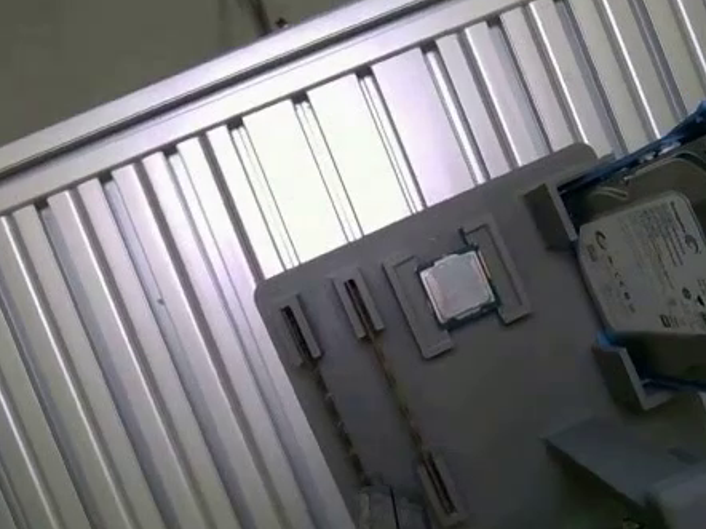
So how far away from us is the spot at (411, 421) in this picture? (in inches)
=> 13.4
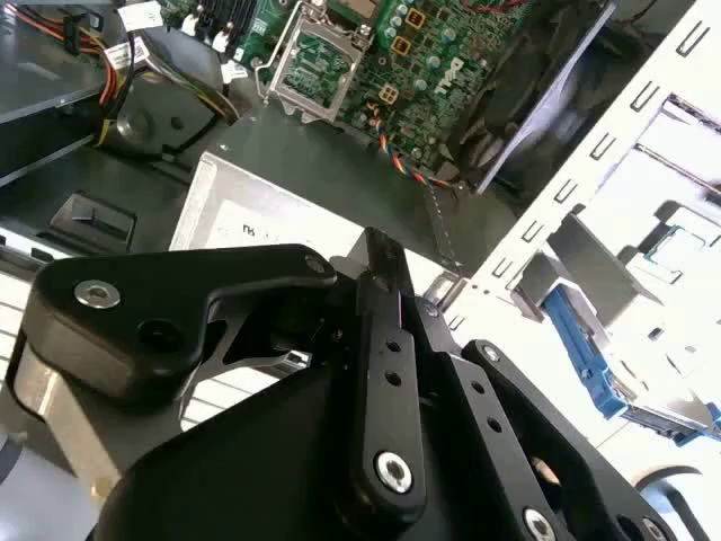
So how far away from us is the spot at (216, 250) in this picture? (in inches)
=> 3.9
